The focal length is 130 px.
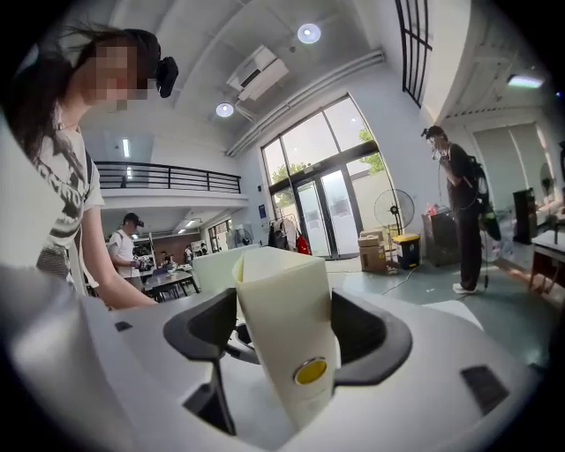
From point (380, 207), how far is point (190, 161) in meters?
5.54

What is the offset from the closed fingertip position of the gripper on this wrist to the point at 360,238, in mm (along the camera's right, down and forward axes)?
(1526, 272, 2231)

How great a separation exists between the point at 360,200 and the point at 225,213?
5178 millimetres

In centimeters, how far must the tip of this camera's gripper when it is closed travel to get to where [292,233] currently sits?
352.8

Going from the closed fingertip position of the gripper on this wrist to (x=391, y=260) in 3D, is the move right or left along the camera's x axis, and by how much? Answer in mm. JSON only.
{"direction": "right", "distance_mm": 1891}

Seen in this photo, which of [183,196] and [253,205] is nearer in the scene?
[183,196]

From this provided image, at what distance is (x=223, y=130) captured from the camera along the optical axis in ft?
15.26

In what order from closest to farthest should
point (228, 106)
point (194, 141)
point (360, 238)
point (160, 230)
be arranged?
point (360, 238) → point (228, 106) → point (194, 141) → point (160, 230)

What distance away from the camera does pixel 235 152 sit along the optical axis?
4.78m

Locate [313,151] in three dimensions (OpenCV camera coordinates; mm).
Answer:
(912, -2035, 3499)

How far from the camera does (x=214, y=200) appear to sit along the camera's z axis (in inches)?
152.47

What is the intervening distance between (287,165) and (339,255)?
10.222ft

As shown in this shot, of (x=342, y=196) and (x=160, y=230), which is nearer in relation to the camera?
(x=342, y=196)

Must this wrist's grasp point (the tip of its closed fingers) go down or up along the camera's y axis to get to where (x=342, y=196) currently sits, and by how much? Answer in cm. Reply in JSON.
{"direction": "up", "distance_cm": 70.4}

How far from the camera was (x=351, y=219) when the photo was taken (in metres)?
3.05

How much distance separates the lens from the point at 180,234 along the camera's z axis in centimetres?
599.1

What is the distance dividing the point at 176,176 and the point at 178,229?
3.22 metres

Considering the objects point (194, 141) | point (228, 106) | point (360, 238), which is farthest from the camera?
point (194, 141)

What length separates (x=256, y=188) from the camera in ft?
14.93

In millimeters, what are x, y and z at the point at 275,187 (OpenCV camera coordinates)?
(-211, -1162, 4377)

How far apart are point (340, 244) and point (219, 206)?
148.33 inches

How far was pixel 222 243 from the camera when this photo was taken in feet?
20.87

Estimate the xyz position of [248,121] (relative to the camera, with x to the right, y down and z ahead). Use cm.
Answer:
(-134.3, -402.7, 446.9)

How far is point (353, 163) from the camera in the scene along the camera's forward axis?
9.523 ft

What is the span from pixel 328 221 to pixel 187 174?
443.1cm

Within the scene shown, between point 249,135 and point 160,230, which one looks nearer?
point 249,135

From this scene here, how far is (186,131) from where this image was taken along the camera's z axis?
353.9cm
